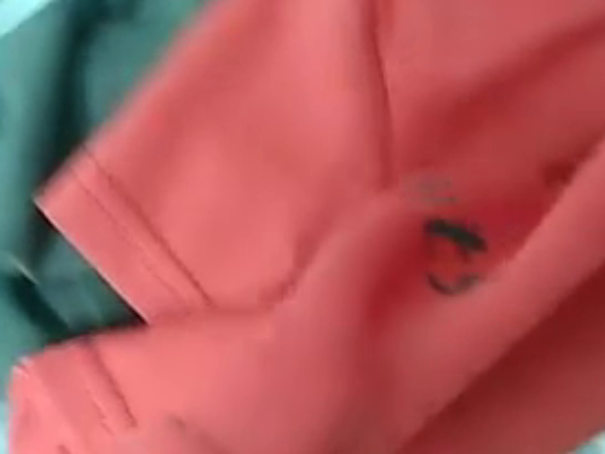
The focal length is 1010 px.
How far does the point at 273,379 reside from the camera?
4.74 inches

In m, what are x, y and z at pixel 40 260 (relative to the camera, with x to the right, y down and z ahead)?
(-0.060, 0.008, 0.227)

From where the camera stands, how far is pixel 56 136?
22.6cm

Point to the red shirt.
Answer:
(470, 169)

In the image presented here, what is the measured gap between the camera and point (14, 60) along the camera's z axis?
0.749 ft

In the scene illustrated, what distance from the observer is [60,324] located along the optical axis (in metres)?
0.235

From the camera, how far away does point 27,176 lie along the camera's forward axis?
0.736ft

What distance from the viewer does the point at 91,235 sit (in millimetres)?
192

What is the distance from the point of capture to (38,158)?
224 mm

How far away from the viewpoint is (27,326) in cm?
23.7

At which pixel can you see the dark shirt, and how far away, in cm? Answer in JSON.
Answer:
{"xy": [63, 18], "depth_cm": 22.7}
